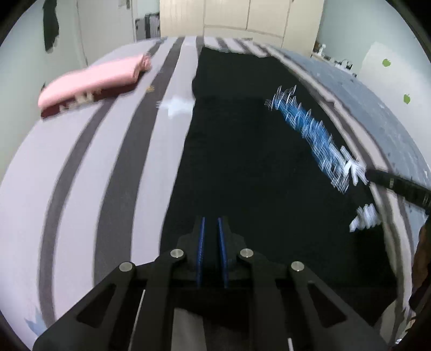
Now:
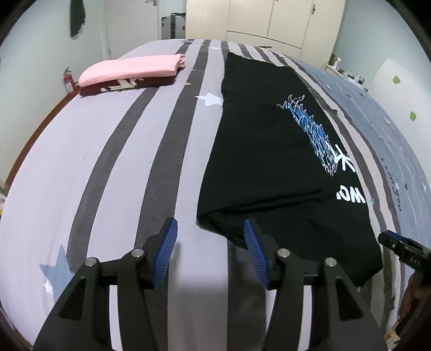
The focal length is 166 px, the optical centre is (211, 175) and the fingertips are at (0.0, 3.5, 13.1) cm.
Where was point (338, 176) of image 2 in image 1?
[349, 195]
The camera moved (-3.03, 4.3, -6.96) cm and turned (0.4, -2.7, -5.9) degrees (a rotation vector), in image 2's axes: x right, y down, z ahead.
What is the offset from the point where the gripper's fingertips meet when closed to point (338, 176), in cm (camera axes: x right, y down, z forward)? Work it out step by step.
Same point in image 1: (349, 195)
Lens distortion: too large to triangulate
Depth ≈ 21.7 cm
Right of the camera ≈ 21.3 cm
Down from the camera ≈ 0.2 cm
Offset = (right, down, depth) - fingertips = (21.3, 0.2, 21.7) - (0.0, 3.5, 13.1) = (21.3, -3.3, 8.6) cm
Is that point where the fingertips would close? no
